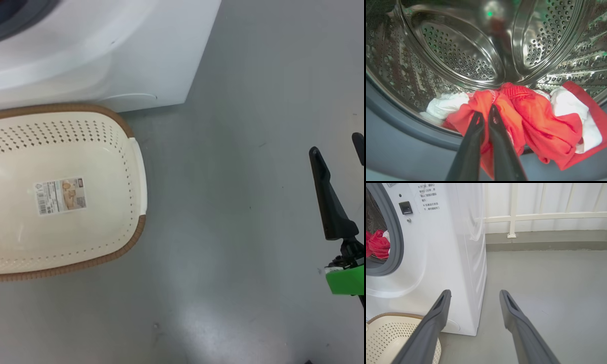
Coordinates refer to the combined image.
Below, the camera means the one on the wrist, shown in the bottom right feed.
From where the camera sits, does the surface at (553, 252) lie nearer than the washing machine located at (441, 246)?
No

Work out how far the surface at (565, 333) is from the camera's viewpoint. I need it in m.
Looks like 0.462 m.

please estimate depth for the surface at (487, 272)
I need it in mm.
Close to 781 mm.

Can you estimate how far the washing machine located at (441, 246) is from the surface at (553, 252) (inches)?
Roughly 34.7 in in a straight line.

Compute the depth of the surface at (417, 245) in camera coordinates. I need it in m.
Around 0.250 m.

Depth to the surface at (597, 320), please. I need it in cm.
Estimated at 49.4 cm.

